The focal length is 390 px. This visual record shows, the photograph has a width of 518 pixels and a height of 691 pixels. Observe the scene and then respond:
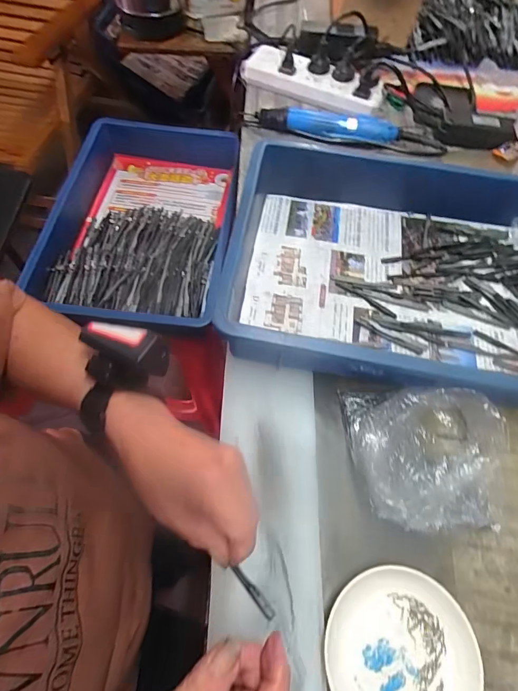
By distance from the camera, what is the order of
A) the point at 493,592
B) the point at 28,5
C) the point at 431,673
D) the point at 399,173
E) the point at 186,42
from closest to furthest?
the point at 431,673, the point at 493,592, the point at 399,173, the point at 186,42, the point at 28,5

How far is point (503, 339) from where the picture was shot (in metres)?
0.449

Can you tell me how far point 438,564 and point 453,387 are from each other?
0.514 ft

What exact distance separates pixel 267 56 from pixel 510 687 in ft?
2.771

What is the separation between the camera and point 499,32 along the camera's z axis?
682 mm

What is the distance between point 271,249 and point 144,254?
0.738 feet

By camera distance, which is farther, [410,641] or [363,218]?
[363,218]

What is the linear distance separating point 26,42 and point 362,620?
5.298 ft

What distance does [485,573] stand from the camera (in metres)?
0.347

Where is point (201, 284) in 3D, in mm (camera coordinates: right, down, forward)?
(-89, -95, 605)

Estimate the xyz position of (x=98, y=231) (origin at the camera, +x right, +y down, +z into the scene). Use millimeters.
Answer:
(-285, -203, 698)

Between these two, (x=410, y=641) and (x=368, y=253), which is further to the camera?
(x=368, y=253)

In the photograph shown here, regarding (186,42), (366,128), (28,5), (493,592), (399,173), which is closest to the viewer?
(493,592)

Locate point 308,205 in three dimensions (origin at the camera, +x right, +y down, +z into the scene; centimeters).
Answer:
(6.7, -19.0, 53.2)

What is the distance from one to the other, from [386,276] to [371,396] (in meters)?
0.159

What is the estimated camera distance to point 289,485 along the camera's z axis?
368mm

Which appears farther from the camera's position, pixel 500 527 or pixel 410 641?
pixel 500 527

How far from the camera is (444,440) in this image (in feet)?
1.321

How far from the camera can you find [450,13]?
698 millimetres

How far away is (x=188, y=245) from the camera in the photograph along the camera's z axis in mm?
655

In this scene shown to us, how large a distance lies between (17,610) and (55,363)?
6.40 inches

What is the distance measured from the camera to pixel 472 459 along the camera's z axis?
1.208ft

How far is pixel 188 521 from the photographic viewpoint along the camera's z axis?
0.253 m
